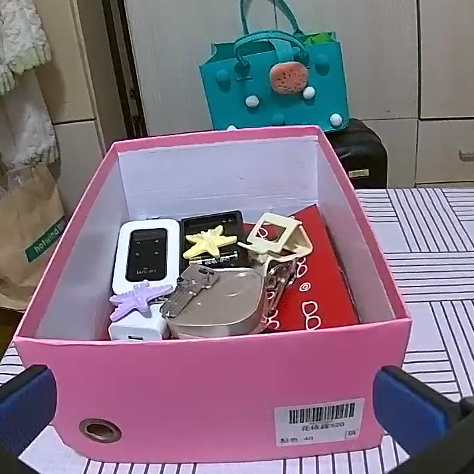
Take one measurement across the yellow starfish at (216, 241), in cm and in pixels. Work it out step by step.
Physical size ≈ 4.8 cm
Opposite edges: (184, 252), (235, 236)
Size in the image = √((235 - 184)² + (252 - 236)²) = 53 px
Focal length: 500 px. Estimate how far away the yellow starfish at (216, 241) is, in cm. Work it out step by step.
Depth = focal length · physical size / size in the image = 500 · 4.8 / 53 = 45.3 cm
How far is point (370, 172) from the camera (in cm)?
104.9
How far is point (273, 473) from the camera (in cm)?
28.6
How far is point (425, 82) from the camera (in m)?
1.131
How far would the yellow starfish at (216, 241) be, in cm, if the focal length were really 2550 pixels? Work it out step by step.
Depth = focal length · physical size / size in the image = 2550 · 4.8 / 53 = 230.9 cm
